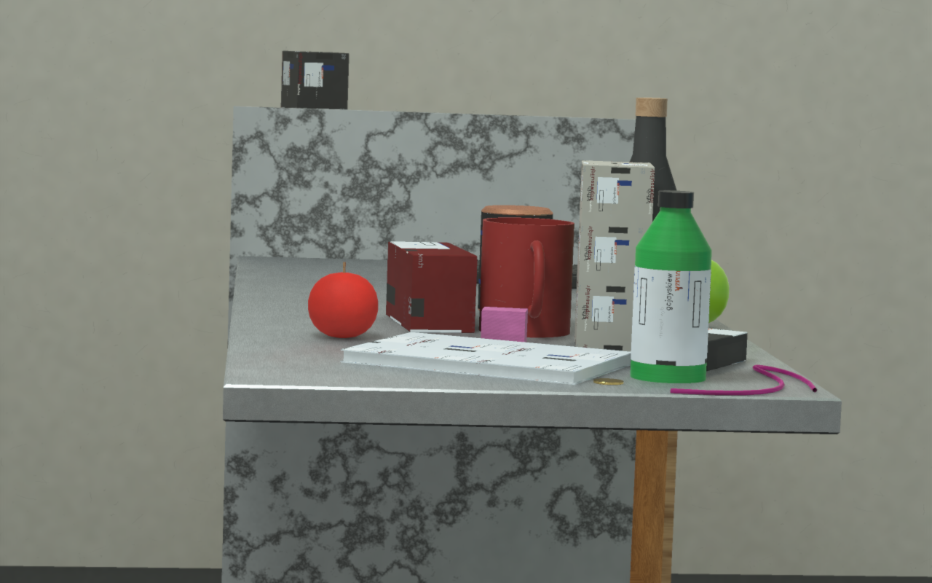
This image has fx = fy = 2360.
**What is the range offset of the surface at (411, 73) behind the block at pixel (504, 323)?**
2.57 m

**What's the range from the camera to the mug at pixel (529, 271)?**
2.25 m

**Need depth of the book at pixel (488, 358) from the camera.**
2.01 m

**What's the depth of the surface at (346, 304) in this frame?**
2.17 m

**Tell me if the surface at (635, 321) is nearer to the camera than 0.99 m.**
No

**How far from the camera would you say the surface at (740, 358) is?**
2.13 m

